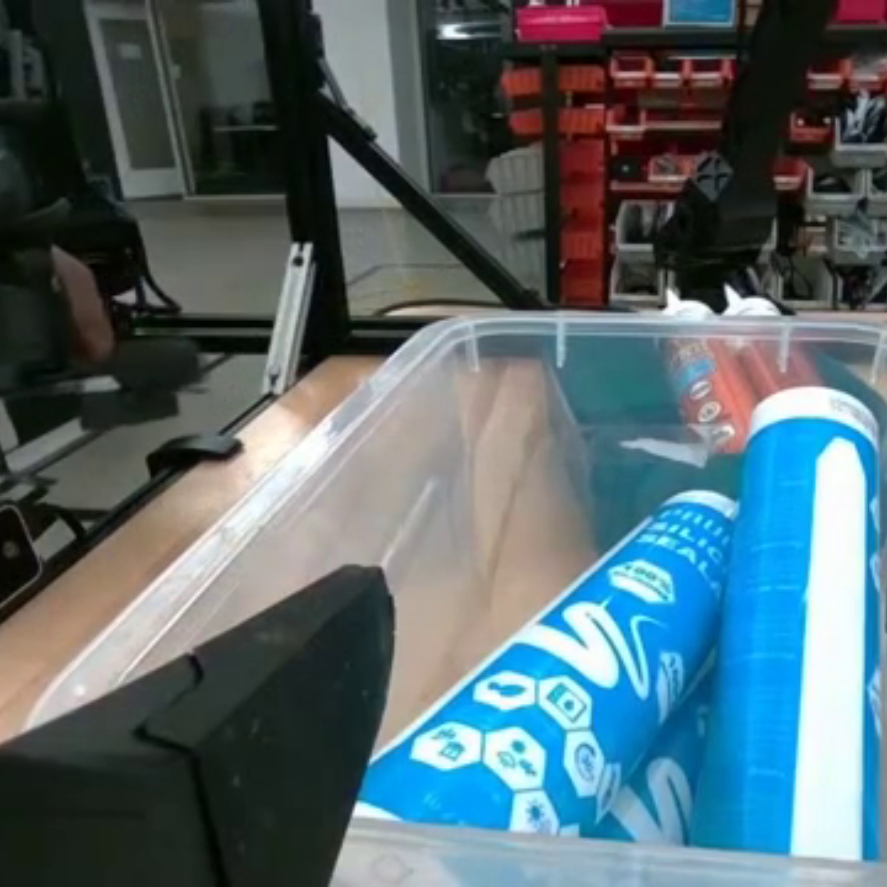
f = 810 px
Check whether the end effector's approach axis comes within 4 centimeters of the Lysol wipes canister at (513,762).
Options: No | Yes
No
